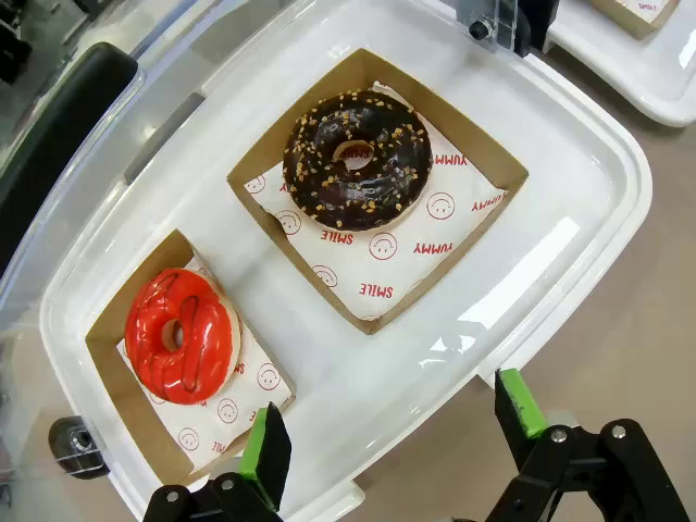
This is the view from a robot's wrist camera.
the red glazed donut near (x=179, y=336) z-depth (inches) ... 10.1
estimated depth of the spot at (x=200, y=138) (inches) ... 11.3
the spot at (x=169, y=367) z distance from camera (inches) ... 9.3
the spot at (x=372, y=501) camera distance (inches) ... 9.2
the spot at (x=460, y=103) depth (inches) ... 9.6
the spot at (x=220, y=495) camera distance (inches) ... 3.2
distance from camera to the spot at (x=337, y=27) (inches) ... 10.9
